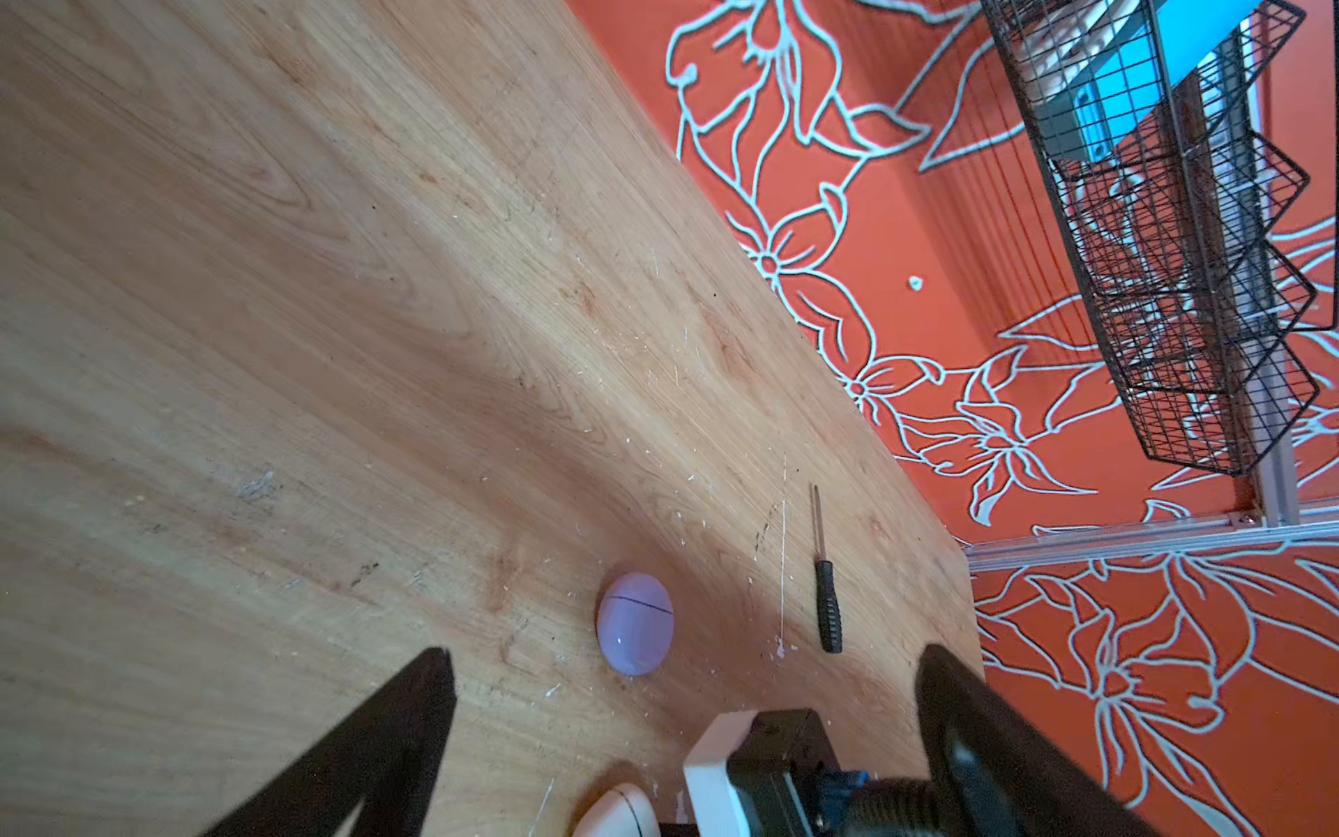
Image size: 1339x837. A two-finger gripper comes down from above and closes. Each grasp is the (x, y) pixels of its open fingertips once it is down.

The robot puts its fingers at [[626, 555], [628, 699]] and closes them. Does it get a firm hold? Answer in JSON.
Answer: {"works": true}

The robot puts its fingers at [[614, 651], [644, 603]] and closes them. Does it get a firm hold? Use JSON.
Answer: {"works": false, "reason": "too_narrow"}

